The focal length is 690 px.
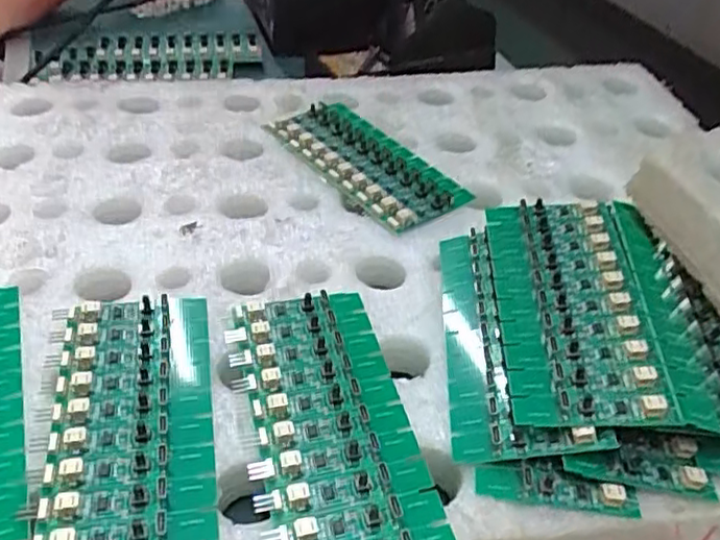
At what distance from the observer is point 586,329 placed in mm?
297

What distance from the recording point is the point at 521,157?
0.450 meters

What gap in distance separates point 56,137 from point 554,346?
1.093 ft

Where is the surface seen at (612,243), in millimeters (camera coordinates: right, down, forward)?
(123, -13, 335)

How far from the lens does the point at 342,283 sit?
350mm

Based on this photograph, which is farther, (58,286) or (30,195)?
(30,195)

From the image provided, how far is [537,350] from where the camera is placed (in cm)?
29.0

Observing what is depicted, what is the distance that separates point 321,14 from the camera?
548 mm

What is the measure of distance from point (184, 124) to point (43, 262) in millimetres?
158

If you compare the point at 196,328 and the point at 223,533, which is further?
the point at 196,328

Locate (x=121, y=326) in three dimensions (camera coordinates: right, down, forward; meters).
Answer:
(-0.109, 0.026, 0.314)

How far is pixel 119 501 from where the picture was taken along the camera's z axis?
25.1cm

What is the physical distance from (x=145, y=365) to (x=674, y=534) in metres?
0.225

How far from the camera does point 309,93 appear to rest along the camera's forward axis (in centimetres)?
52.6

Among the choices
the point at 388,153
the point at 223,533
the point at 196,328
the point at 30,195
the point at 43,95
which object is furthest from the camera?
the point at 43,95

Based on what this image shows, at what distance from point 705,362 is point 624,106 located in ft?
0.864

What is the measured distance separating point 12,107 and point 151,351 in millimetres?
268

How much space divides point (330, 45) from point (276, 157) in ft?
0.662

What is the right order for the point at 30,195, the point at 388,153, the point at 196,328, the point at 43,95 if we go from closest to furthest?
the point at 196,328 < the point at 30,195 < the point at 388,153 < the point at 43,95

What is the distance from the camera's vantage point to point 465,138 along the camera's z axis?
18.21 inches

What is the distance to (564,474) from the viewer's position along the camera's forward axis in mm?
268

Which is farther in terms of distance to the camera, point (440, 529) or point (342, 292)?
point (342, 292)

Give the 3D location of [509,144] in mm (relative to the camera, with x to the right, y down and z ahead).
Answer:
(100, -84, 459)
